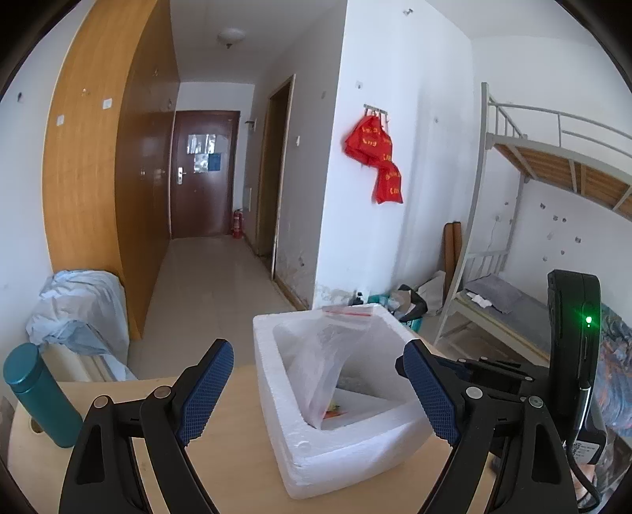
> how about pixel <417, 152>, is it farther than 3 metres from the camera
no
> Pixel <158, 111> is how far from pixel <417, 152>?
~2.44 metres
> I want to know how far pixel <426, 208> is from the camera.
~1.88 metres
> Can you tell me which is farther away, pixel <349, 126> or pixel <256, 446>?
pixel <349, 126>
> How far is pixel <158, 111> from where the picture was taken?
~1.61 metres
